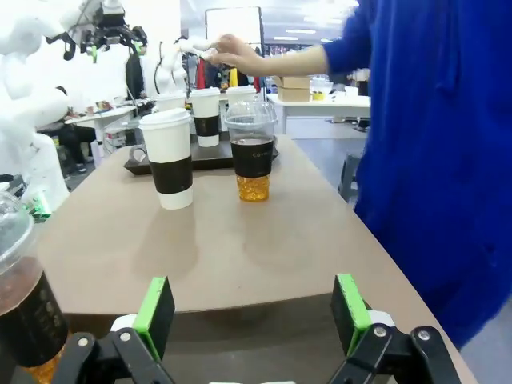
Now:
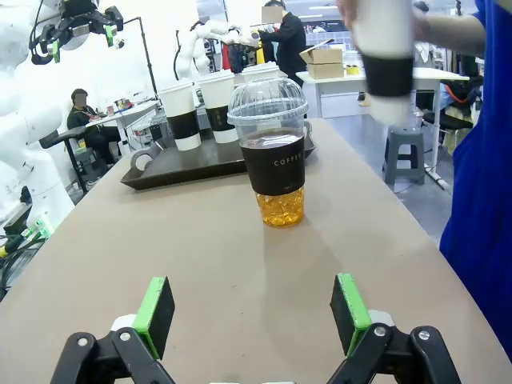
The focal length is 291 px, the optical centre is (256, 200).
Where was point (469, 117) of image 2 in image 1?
hidden
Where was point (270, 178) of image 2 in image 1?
[249, 165]
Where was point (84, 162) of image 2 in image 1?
hidden
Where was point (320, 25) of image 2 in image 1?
[294, 48]
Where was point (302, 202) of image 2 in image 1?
[267, 187]
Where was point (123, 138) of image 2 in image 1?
[99, 139]
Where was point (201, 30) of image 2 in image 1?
[184, 44]
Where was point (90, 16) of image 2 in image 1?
[121, 30]
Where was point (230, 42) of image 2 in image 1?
[209, 59]
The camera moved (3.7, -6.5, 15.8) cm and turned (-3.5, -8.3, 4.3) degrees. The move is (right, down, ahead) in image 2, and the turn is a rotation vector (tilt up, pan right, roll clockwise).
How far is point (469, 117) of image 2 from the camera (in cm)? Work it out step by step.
In image 1: hidden, so can't triangulate
Depth by eye ≈ 203.7 cm
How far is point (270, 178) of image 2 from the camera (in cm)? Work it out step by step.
In image 1: (249, 165)
Lens distortion: small
With the camera's turn undone = (249, 165) rotated by (3.5, 8.3, -4.3) degrees = (288, 146)
Parallax in y = 146 - 178 = -32 px
Pixels from centre = 146 - 200 = -54 px
Depth = (focal length × move down - pixels from centre × move ahead) / parallax = (291 × (-6.5) - (-54) × 15.8) / (-32) = (-1891.5 - (-853.2)) / (-32) = -1038.3 / (-32) = 32.4 cm
